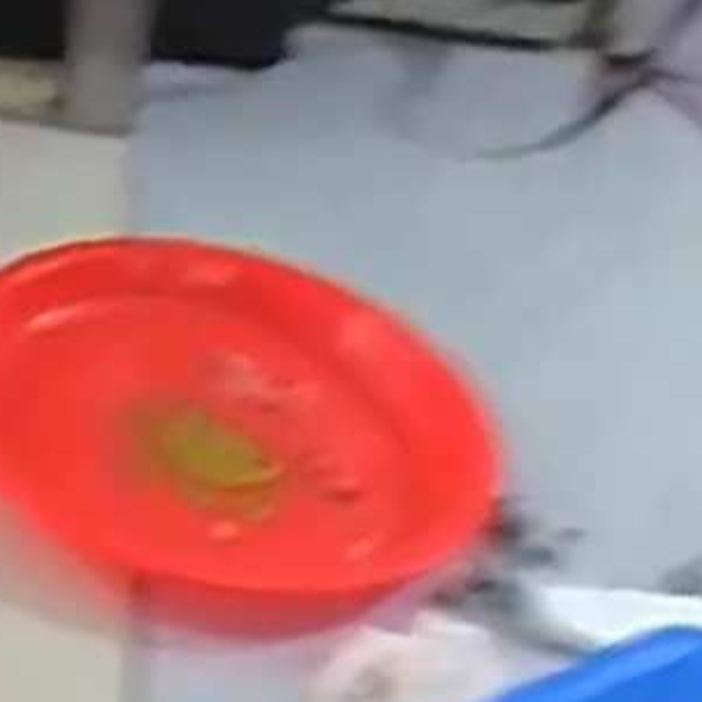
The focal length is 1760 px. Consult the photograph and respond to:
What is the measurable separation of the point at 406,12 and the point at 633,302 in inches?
8.28

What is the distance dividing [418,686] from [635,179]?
0.38 m

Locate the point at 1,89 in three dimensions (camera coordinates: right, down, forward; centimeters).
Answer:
(-15.5, -11.6, 76.7)

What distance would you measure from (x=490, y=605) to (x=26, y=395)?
164 mm

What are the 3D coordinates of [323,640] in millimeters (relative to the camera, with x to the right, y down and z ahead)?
(-8, 83, 516)

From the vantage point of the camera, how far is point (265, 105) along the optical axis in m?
0.79

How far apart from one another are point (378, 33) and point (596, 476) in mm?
342

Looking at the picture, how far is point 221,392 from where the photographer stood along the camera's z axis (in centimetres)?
61.3

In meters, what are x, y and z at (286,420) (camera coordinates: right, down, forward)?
(-0.023, 0.024, 0.620)

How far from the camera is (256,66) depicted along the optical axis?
81.6 cm

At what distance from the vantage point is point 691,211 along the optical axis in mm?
811

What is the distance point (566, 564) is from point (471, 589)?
0.04 metres

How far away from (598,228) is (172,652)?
345 millimetres

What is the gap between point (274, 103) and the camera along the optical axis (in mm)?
790

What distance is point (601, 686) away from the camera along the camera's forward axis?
501mm

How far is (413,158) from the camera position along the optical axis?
0.79 metres

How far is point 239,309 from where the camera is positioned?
0.61m

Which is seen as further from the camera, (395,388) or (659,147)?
(659,147)

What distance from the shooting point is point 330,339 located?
0.60 meters

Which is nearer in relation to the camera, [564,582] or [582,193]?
[564,582]

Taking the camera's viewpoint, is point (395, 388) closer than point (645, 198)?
Yes
